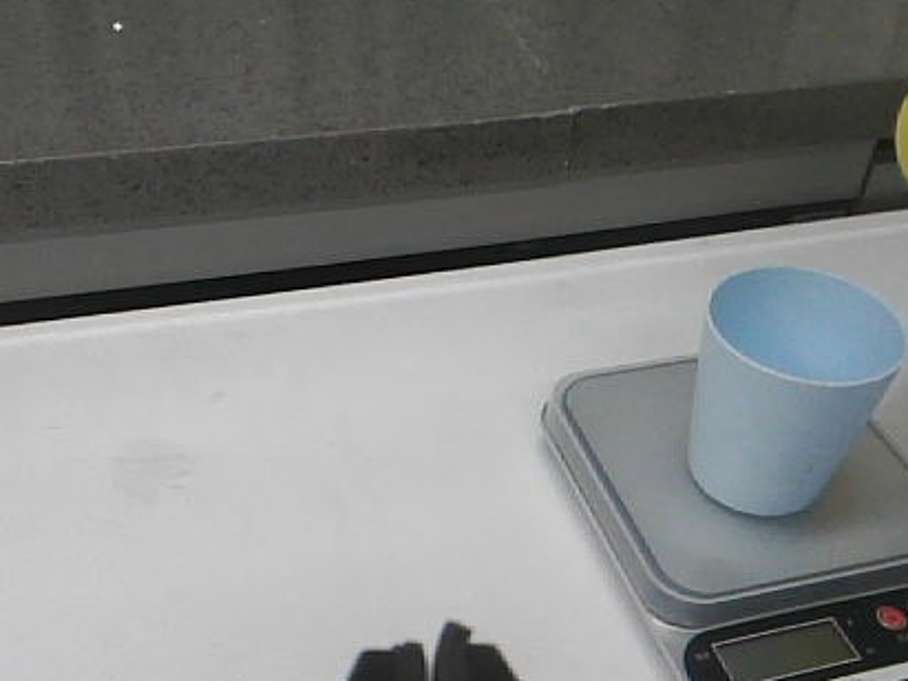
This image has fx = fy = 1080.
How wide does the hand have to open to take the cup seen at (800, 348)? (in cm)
6.6 cm.
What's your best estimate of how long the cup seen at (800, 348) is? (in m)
0.099 m.
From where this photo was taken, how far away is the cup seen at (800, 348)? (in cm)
45.8 cm.
